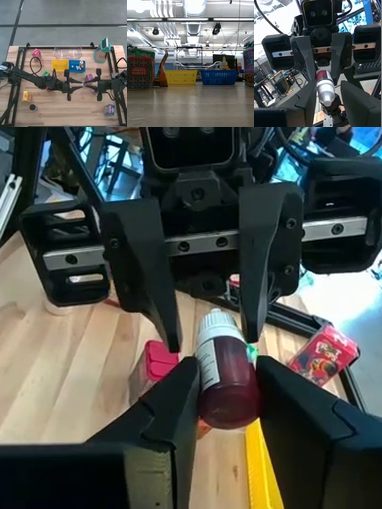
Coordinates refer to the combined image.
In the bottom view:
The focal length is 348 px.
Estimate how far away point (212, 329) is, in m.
0.116
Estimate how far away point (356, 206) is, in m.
0.185
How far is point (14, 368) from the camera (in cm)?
45.1
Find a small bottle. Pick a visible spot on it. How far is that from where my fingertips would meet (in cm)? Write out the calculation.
Where the fingertips would meet: pixel (235, 375), depth ≈ 10.9 cm
Small bottle: pixel (223, 368), depth ≈ 9.6 cm
Ahead = object depth − fingertip depth = 9.6 − 10.9 = -1.3 cm
Right of the fingertips ≈ -0.5 cm
Down from the fingertips ≈ -0.4 cm
Total distance = √(ahead² + right² + down²) = √((-1.3)² + (-0.5)² + (-0.4)²) = 1.4 cm
